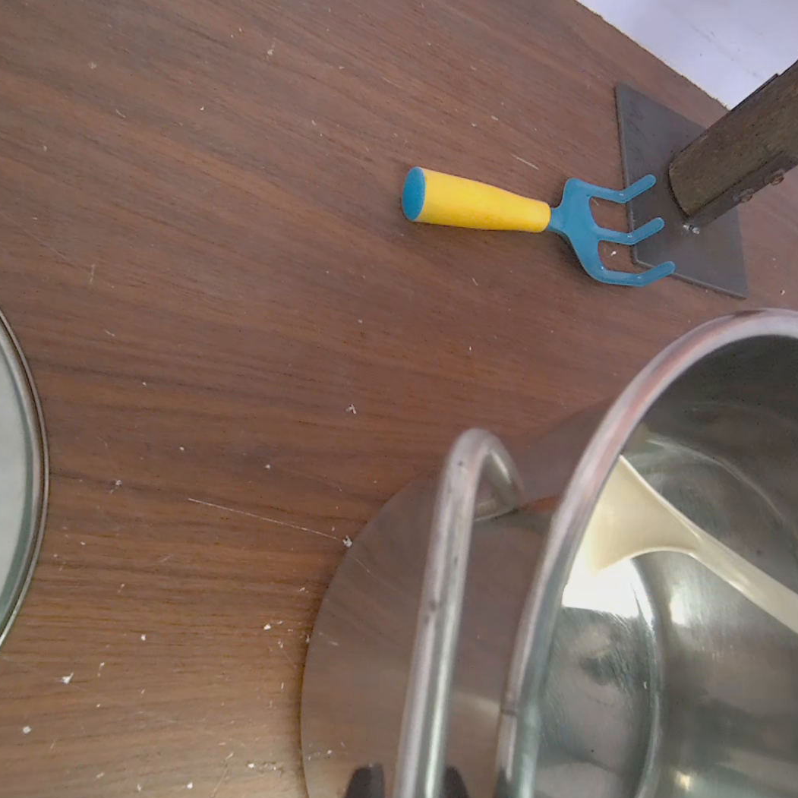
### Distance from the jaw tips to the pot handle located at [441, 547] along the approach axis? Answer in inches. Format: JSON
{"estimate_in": 0.5}

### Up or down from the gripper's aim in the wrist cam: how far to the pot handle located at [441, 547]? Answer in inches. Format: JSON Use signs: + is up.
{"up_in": 1.4}

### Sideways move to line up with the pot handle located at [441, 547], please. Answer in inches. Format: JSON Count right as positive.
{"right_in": 0.3}

